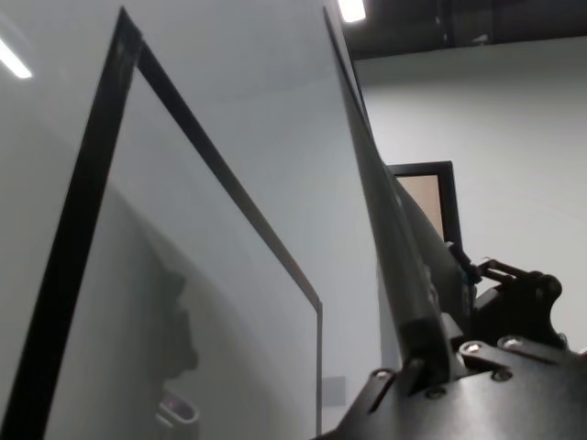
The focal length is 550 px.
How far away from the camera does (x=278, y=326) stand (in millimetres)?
357

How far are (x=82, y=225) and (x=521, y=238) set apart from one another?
5.952 feet

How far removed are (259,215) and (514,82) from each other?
2.002 m

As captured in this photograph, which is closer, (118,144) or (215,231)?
(118,144)

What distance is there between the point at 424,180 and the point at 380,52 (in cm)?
62.6

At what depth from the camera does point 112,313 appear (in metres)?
0.190

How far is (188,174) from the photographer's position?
0.836 ft

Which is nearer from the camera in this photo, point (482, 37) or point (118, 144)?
point (118, 144)

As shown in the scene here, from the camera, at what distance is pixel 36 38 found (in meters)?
0.169

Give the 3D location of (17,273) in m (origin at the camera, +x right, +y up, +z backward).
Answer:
(-0.077, -0.012, -0.153)

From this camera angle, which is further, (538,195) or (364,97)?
(364,97)

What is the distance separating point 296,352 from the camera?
389 mm

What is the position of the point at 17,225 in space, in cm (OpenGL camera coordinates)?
(-7.8, 0.2, -15.5)

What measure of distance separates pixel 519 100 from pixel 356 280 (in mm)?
1663

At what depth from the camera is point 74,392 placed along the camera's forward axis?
169 millimetres

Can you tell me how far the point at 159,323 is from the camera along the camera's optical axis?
218mm

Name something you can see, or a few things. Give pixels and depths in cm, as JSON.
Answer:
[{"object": "sheet", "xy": [292, 174], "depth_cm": 42.7}]

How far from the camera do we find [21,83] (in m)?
0.161
